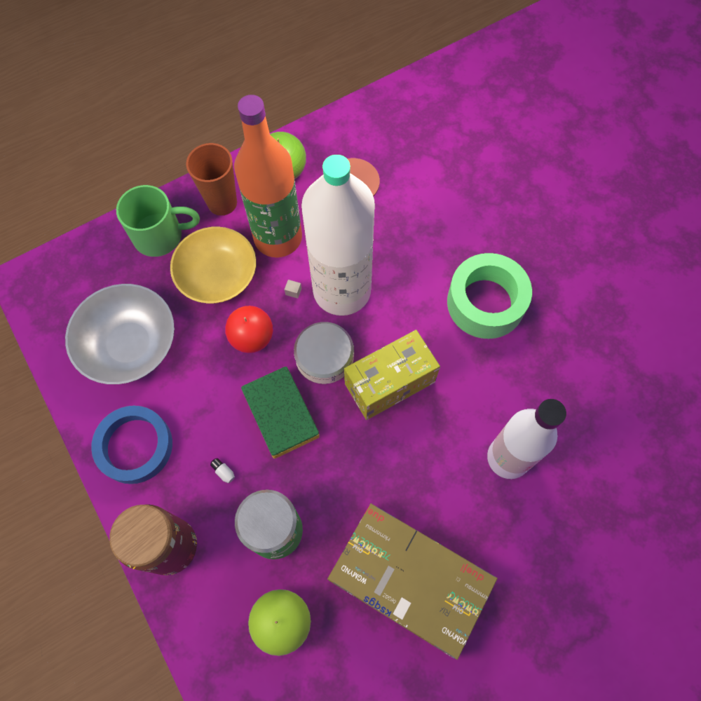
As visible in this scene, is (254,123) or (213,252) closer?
(254,123)

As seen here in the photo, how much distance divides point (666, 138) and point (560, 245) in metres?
0.278

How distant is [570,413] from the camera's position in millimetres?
996

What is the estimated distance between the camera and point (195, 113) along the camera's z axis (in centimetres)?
192.9

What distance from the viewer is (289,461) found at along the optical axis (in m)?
0.975

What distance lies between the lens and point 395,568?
0.879 metres

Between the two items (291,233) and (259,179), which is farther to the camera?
(291,233)

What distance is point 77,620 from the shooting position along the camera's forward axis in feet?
4.834

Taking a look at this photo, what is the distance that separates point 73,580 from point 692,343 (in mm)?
1288

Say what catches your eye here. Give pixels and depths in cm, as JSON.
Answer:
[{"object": "cup", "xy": [212, 167], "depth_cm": 107.7}, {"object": "jar", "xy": [153, 540], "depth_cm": 80.2}]

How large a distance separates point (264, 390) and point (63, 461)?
82.7 centimetres

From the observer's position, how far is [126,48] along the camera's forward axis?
2.011 metres

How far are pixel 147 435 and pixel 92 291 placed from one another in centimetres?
24.8

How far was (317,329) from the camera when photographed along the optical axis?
39.63 inches

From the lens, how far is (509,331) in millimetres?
1031

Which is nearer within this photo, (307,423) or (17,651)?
(307,423)

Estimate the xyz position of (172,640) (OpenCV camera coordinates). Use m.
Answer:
(-0.227, 0.368, 0.896)

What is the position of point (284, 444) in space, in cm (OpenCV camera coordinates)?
(-8.9, 12.7, 95.9)
